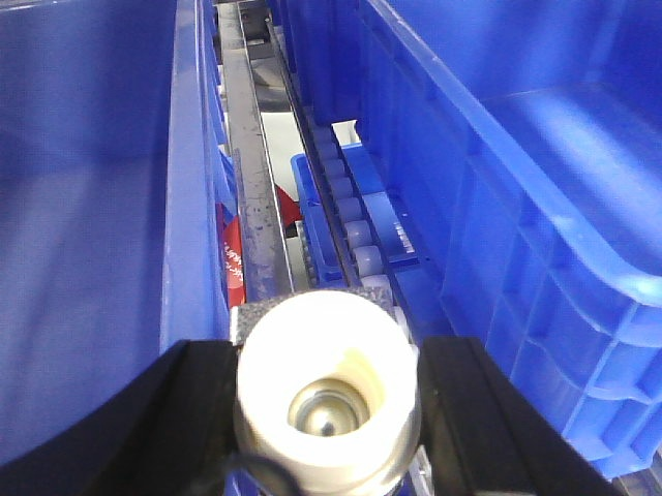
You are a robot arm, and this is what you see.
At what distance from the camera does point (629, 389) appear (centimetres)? around 22.3 centimetres
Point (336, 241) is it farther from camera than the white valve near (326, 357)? yes
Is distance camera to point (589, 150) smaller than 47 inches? yes
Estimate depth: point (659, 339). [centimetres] around 19.0 centimetres
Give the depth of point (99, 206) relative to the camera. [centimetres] around 48.1 centimetres
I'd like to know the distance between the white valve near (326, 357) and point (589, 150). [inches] around 20.5 inches
